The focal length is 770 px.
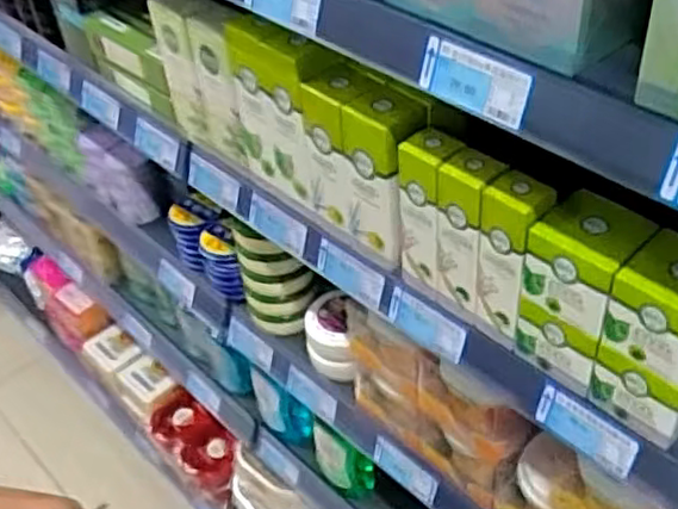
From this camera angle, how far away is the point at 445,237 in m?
0.593

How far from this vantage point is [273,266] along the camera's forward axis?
2.996 ft

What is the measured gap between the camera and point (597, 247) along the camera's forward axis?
49.1cm

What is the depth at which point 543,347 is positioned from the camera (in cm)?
56.5

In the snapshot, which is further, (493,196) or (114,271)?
(114,271)

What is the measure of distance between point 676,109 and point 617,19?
0.208 ft

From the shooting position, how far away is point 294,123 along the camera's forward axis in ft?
2.255

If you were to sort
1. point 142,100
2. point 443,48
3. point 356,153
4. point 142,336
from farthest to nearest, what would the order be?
point 142,336 > point 142,100 > point 356,153 > point 443,48

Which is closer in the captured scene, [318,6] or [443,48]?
[443,48]

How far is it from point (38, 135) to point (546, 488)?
1.022 m

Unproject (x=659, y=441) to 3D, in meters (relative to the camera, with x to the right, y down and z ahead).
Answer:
(0.225, 0.132, 0.518)

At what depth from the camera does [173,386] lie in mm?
1486

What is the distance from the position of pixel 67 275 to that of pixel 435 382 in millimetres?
1078

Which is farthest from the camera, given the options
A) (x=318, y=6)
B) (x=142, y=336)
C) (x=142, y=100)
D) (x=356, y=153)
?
(x=142, y=336)

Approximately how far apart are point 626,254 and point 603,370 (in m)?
0.094

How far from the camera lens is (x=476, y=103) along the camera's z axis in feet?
1.542

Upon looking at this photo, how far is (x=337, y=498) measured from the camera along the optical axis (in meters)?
1.096

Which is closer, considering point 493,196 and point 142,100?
point 493,196

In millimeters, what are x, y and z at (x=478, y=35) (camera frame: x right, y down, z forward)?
(86, -136, 459)

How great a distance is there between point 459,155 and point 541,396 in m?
0.199

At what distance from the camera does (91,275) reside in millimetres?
1520

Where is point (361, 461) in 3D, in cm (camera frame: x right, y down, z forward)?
(3.6, 29.0, 110.4)

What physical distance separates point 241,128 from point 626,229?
15.99 inches
